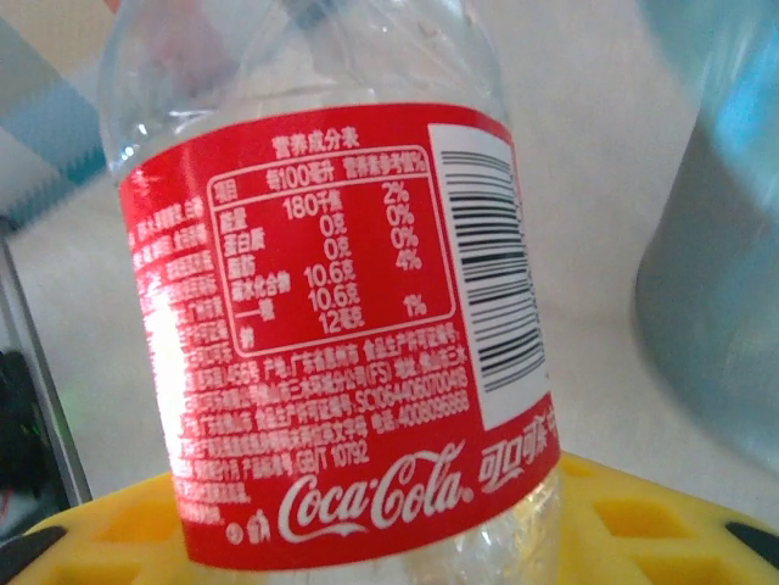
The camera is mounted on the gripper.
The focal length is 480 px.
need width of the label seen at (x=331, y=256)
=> 51 mm
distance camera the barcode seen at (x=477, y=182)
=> 61 mm
